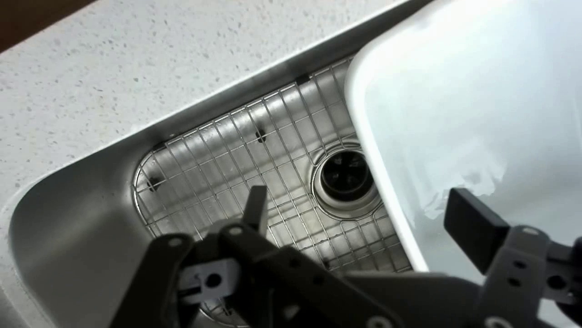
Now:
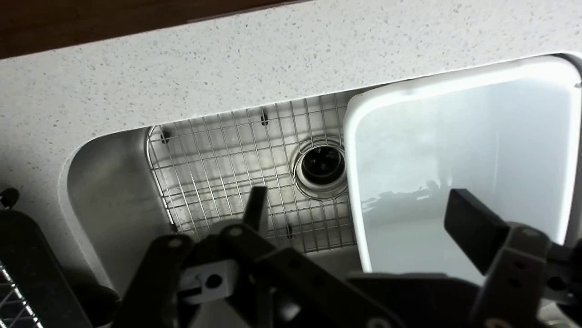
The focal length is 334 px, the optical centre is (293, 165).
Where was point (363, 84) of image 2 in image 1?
[351, 22]
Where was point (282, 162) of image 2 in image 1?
[296, 183]
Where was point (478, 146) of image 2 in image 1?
[540, 99]
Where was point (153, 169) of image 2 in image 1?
[147, 225]
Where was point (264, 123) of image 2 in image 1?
[261, 139]
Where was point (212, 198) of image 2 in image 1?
hidden
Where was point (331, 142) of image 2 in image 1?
[348, 144]
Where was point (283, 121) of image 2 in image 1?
[283, 133]
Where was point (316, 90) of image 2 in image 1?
[286, 49]
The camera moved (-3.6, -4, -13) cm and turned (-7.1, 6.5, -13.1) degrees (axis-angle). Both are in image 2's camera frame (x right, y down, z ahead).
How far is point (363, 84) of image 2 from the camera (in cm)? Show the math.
Match in image 1: (351, 22)
Lens distortion: small
Corrected for the turn = (351, 22) rotated by (7.1, -6.5, 13.1) degrees = (352, -13)
Disparity in y = -13 − 84 = -97 px
Pixels from centre = -13 − 165 = -178 px
Depth = (focal length × move down − pixels from centre × move ahead) / disparity = (334 × (-4) − (-178) × (-13)) / (-97) = (-1336 − 2314) / (-97) = -3650 / (-97) = 37.6 cm
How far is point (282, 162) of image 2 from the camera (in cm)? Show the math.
Match in image 1: (296, 183)
Lens distortion: small
Corrected for the turn = (296, 183) rotated by (7.1, -6.5, 13.1) degrees = (259, 138)
Disparity in y = 138 − 162 = -24 px
Pixels from centre = 138 − 165 = -27 px
Depth = (focal length × move down − pixels from centre × move ahead) / disparity = (334 × (-4) − (-27) × (-13)) / (-24) = (-1336 − 351) / (-24) = -1687 / (-24) = 70.3 cm
